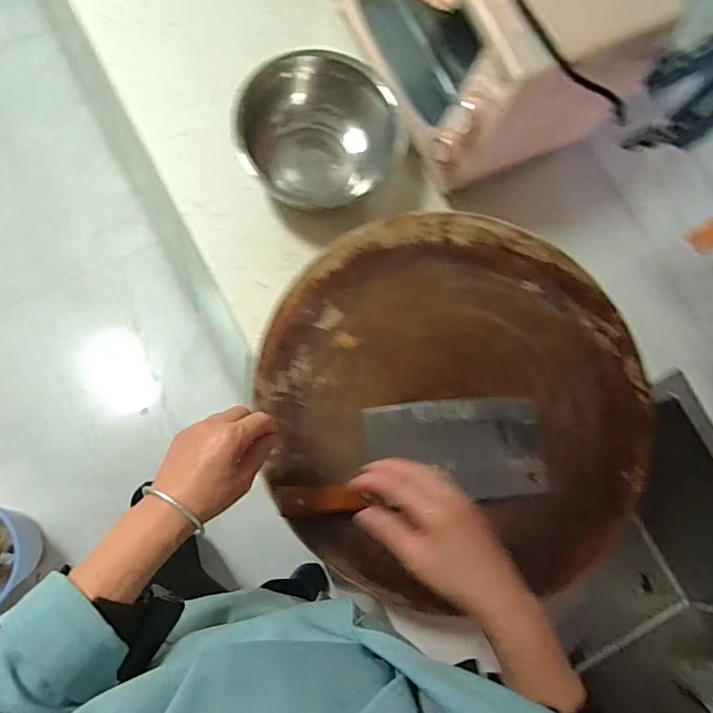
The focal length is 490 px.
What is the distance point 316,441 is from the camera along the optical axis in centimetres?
55.2

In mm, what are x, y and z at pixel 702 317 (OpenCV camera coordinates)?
(436, -38, 736)

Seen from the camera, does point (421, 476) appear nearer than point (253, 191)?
Yes

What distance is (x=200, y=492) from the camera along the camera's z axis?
1.205 feet

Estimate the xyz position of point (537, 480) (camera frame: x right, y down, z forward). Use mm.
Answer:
(211, 156, 621)

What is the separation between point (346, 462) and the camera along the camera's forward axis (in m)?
0.548

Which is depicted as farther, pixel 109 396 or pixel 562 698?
pixel 109 396

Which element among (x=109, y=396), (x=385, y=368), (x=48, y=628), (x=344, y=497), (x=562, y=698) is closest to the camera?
(x=48, y=628)

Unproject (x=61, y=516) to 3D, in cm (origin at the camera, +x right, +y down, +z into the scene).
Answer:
(-84.7, 45.9, 124.1)

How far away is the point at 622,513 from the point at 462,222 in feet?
1.276

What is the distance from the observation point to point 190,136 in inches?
27.87

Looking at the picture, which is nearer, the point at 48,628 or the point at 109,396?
the point at 48,628

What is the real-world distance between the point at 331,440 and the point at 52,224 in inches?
49.99

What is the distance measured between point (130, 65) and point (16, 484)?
1155 mm

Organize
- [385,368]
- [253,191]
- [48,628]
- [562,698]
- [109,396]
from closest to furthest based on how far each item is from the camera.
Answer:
1. [48,628]
2. [562,698]
3. [385,368]
4. [253,191]
5. [109,396]

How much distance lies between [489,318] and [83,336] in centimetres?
117.5

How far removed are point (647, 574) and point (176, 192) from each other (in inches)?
36.39

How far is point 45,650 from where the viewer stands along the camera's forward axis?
0.270 m

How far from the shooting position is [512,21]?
0.574m

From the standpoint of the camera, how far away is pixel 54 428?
1292 millimetres

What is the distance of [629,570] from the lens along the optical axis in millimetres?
844

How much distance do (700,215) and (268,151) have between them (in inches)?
21.11

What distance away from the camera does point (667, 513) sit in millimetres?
808
